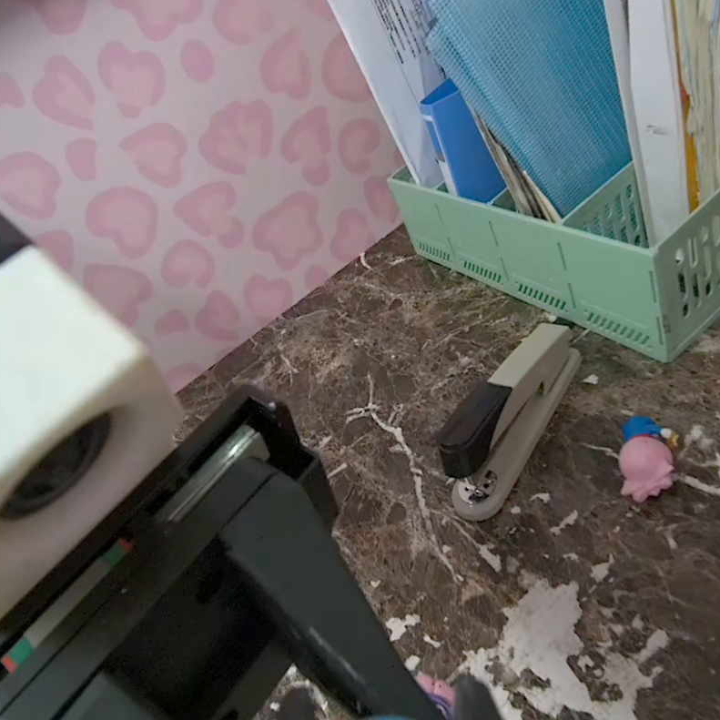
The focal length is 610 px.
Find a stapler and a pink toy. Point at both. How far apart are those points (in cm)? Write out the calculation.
Stapler: pixel (492, 429), depth ~ 39.5 cm
Pink toy: pixel (644, 459), depth ~ 36.0 cm
Gap across the image ~ 8.4 cm
Depth gap = 39.5 - 36.0 = 3.5 cm
Straight-line distance = sqrt(gap across the image**2 + depth gap**2) = sqrt(8.4**2 + 3.5**2) = 9.1 cm
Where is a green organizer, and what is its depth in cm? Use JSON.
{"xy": [583, 269], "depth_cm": 44.5}
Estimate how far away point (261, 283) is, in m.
0.746
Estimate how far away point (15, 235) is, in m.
0.075
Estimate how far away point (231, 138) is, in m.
0.669
